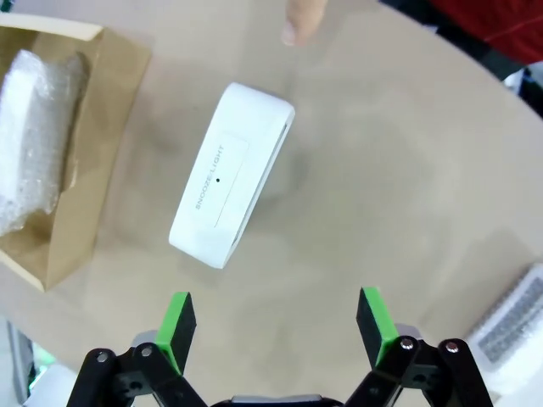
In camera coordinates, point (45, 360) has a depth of 21 inches.
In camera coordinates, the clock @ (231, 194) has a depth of 8 inches.
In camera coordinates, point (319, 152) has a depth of 11 inches.
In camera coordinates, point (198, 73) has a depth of 10 inches.
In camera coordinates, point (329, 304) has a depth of 12 inches.
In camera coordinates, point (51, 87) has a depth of 8 inches.
